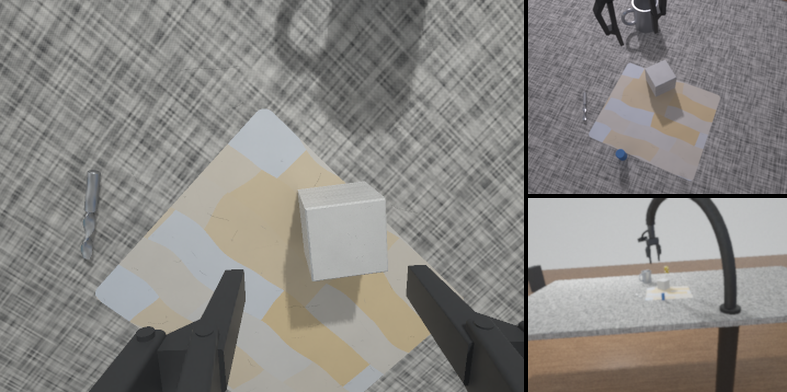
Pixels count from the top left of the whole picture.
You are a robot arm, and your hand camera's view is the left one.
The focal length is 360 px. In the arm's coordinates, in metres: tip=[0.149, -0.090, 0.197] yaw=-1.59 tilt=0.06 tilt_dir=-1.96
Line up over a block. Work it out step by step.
Block: pixel (343, 230)
Where the gripper would land: (292, 185)
Offset right in the image: about 0.030 m
Offset up in the image: about -0.020 m
Image right, in the arm's axes = (cos(yaw), sin(yaw)) = (cos(-1.59), sin(-1.59)) = (-0.019, -1.000)
Image up, in the arm's axes = (-sin(yaw), cos(yaw)) = (1.000, -0.019)
Move = offset right * image right + offset up * image up = 0.030 * (-0.019, -1.000) + (-0.020) * (1.000, -0.019) = (-0.021, -0.030) m
New position = tip + move = (0.149, -0.090) + (-0.021, -0.030) = (0.128, -0.120) m
Distance to move = sqrt((-0.021)^2 + (-0.030)^2) = 0.037 m
Lined up already (within 0.02 m)? 0.037 >= 0.02, so no
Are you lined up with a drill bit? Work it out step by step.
Drill bit: pixel (90, 210)
Where the gripper would land: (292, 185)
Offset right in the image: about -0.159 m
Offset up in the image: about -0.013 m
Image right, in the arm's axes = (cos(yaw), sin(yaw)) = (cos(-1.59), sin(-1.59)) = (-0.019, -1.000)
Image up, in the arm's axes = (-sin(yaw), cos(yaw)) = (1.000, -0.019)
Move = offset right * image right + offset up * image up = -0.159 * (-0.019, -1.000) + (-0.013) * (1.000, -0.019) = (-0.010, 0.159) m
New position = tip + move = (0.149, -0.090) + (-0.010, 0.159) = (0.139, 0.069) m
Distance to move = sqrt((-0.010)^2 + 0.159^2) = 0.159 m
Lined up (within 0.02 m)? 0.159 >= 0.02, so no
